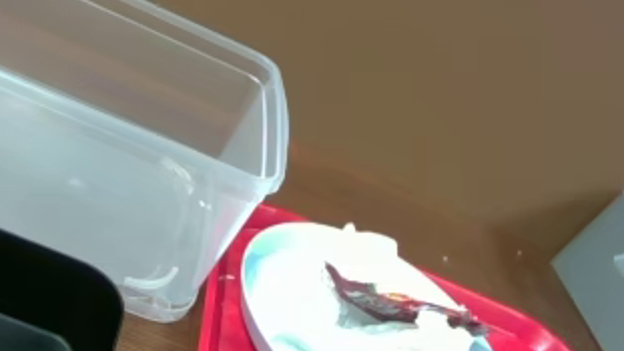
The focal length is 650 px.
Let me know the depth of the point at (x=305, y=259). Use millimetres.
About 384 millimetres from the camera.
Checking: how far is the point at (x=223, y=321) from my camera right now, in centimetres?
Looks like 36.6 centimetres.
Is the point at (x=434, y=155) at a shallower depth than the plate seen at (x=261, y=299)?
no
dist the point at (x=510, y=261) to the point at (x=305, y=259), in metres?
Close to 0.325 metres.
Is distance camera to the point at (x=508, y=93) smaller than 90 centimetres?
yes
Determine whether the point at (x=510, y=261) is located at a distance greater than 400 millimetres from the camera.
yes
